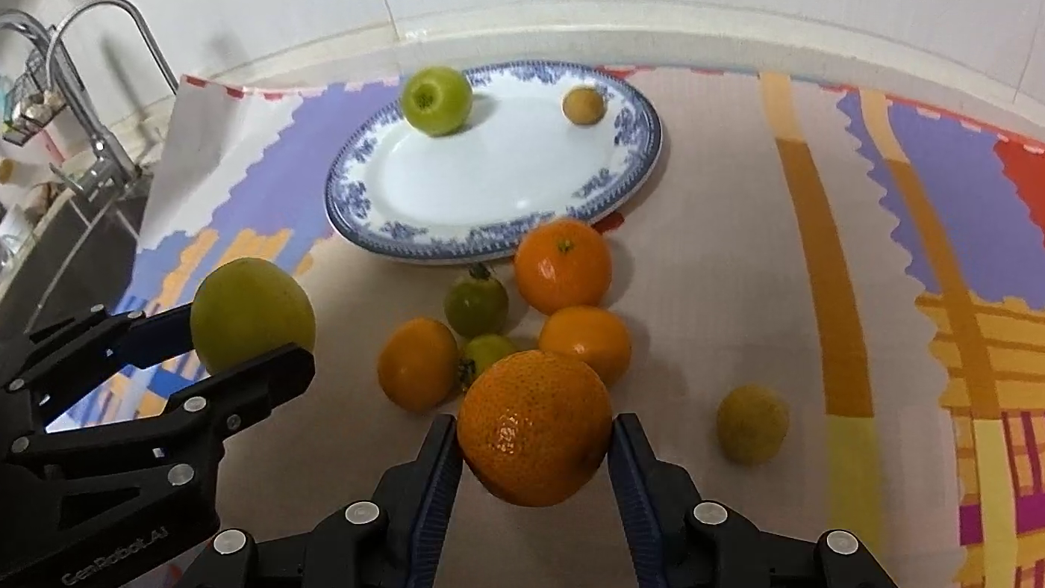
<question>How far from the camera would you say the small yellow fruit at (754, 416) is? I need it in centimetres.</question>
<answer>Depth: 14.1 centimetres.</answer>
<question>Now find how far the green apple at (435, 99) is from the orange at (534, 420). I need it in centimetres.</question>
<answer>About 25.0 centimetres.</answer>
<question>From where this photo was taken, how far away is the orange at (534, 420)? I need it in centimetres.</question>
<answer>I'd say 10.0 centimetres.</answer>
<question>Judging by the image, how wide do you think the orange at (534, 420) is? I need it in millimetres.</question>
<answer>That'd be about 36 millimetres.</answer>
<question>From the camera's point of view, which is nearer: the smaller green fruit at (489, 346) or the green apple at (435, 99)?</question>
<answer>The nearer one is the smaller green fruit.</answer>
